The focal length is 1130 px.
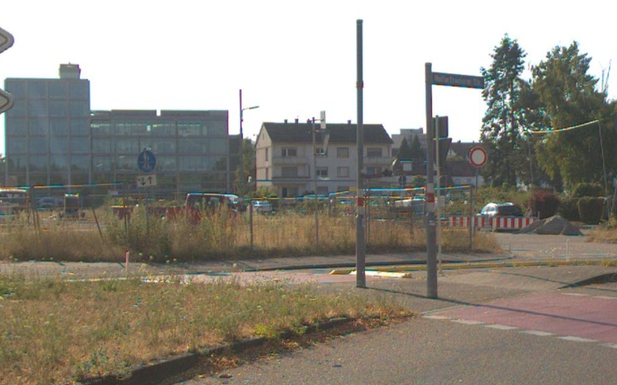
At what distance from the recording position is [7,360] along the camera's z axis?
959 centimetres

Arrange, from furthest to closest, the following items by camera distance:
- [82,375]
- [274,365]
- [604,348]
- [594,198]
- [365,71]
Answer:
[594,198] → [365,71] → [604,348] → [274,365] → [82,375]

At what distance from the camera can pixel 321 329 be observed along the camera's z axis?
42.1ft

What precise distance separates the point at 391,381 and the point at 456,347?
7.10 ft

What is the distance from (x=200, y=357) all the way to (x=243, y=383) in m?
1.20

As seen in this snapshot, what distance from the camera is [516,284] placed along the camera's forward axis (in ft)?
63.6

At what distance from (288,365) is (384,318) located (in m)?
3.81

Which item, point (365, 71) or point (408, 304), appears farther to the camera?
point (365, 71)

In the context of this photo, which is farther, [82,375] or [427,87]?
[427,87]

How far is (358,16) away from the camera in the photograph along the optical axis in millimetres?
20113

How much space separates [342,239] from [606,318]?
58.6ft

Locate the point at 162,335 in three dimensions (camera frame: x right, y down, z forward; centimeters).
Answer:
(-137, 130, 1101)

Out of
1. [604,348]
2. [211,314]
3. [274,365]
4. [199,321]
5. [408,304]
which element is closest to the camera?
[274,365]

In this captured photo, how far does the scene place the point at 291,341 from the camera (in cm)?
1194

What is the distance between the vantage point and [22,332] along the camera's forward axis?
464 inches

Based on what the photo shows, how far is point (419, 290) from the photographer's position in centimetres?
1869

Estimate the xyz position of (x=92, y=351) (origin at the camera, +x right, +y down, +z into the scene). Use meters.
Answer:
(-1.90, 1.34, 10.32)

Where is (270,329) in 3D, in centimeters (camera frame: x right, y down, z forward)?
(-39, 138, 1203)

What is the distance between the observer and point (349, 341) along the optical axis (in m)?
12.2

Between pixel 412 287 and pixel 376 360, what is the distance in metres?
8.38

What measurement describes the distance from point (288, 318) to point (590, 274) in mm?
9503

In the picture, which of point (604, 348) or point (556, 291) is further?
point (556, 291)

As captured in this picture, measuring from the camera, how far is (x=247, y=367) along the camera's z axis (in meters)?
10.5
